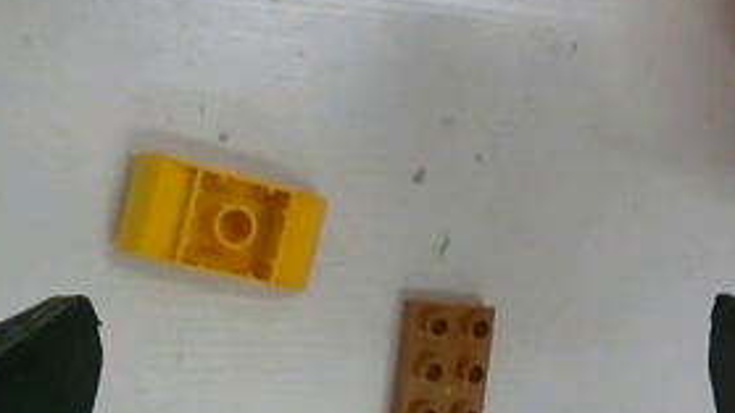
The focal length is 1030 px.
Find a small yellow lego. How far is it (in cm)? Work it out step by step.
Pixel: (193, 217)
Endpoints: (127, 199), (314, 244)
Size in the image = √((314 − 127)² + (244 − 199)²) = 192 px
Real size ≈ 6.0 cm
Distance from the camera = focal length × real size ÷ size in the image = 1030 × 6.0 ÷ 192 = 32.2 cm
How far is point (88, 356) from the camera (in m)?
0.15
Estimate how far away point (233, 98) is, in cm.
33.7
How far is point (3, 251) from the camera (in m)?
0.31
